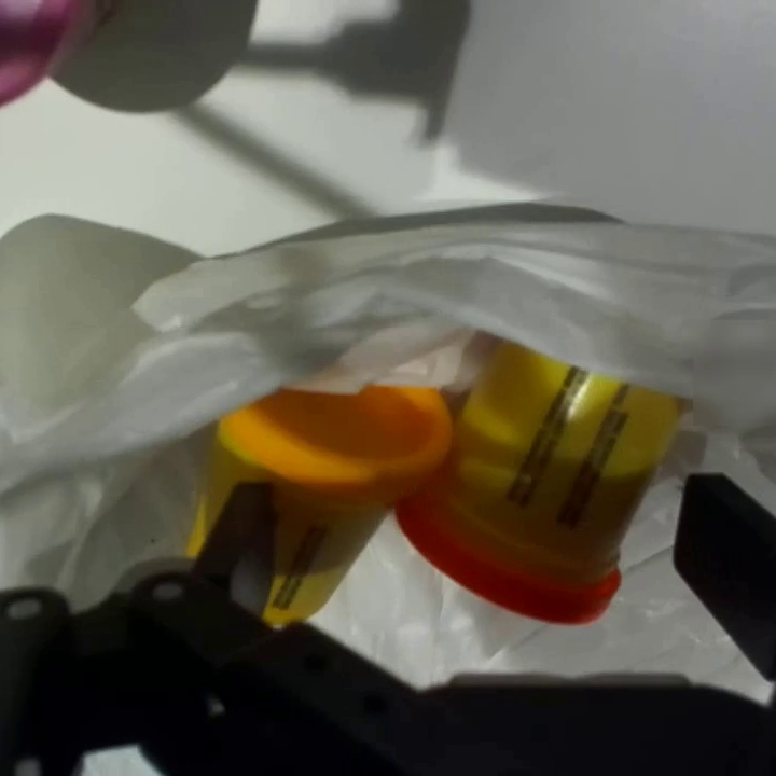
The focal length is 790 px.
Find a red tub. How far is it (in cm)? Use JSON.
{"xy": [551, 463], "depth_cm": 14.9}
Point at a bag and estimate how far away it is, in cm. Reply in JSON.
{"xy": [518, 269], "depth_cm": 12.7}
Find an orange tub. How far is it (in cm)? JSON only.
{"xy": [345, 452], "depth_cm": 15.1}
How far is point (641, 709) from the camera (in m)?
0.091
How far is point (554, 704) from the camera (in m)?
0.093
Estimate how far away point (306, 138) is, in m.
0.166
